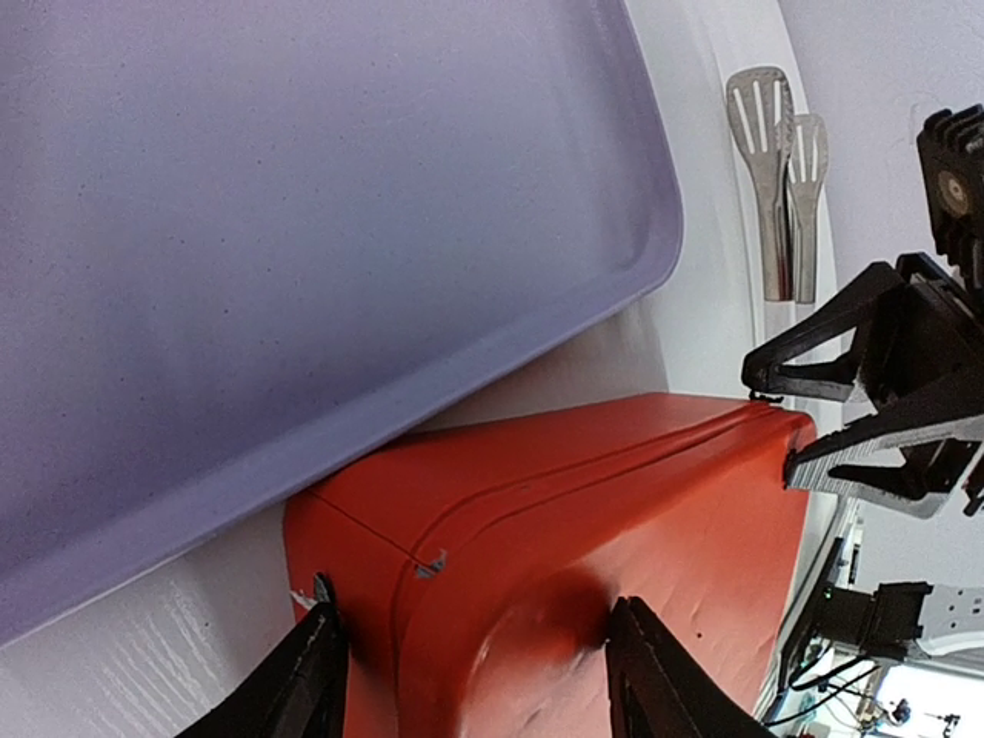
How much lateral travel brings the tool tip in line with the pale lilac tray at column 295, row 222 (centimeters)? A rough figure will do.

left by 4 cm

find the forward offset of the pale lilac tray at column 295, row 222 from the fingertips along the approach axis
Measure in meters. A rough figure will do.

0.06 m

